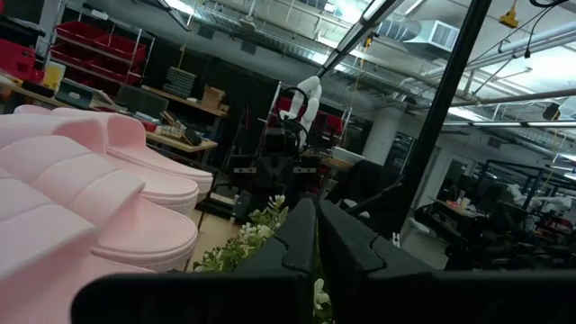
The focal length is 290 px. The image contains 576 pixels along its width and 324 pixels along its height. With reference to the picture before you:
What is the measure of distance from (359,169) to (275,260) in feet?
8.45

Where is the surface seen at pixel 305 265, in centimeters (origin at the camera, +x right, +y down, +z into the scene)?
(0.3, 2.1, 6.1)

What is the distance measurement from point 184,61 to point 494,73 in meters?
4.62

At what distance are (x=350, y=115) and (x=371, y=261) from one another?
5019 mm

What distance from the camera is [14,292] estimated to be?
0.439 feet

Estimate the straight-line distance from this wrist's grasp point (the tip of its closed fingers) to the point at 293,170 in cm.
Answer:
51.8

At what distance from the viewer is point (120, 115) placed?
1.245 feet

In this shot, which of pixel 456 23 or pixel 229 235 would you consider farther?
pixel 456 23

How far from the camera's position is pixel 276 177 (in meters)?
0.58

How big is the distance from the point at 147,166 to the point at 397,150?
4.94 metres

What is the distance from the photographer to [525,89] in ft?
12.95

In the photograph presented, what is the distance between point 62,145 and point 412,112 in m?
5.28

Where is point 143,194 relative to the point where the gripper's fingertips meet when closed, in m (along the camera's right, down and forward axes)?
(-0.139, 0.007, 0.146)

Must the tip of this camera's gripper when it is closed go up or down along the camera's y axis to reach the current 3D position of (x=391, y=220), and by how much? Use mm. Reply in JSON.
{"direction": "down", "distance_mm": 134}

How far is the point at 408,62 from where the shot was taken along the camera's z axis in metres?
4.40

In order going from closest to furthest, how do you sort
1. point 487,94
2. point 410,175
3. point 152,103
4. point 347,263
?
1. point 347,263
2. point 410,175
3. point 152,103
4. point 487,94

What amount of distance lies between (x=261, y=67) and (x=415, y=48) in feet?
7.84

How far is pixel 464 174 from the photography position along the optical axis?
15.599 ft

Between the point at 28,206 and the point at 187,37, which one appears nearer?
the point at 28,206

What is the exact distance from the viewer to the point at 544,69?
11.423ft

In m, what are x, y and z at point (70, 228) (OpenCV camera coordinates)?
(-0.112, 0.032, 0.148)

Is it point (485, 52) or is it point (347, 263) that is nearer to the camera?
point (347, 263)

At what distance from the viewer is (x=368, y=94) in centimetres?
491.2

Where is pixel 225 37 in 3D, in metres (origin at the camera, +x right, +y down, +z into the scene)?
(-1.081, -2.138, 4.867)

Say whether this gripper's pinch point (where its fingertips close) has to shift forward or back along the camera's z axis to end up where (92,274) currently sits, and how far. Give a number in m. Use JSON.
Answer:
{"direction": "forward", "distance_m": 0.050}

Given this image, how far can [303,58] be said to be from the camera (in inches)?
190.44

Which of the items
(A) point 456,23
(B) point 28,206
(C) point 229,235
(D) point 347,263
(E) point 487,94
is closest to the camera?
(D) point 347,263
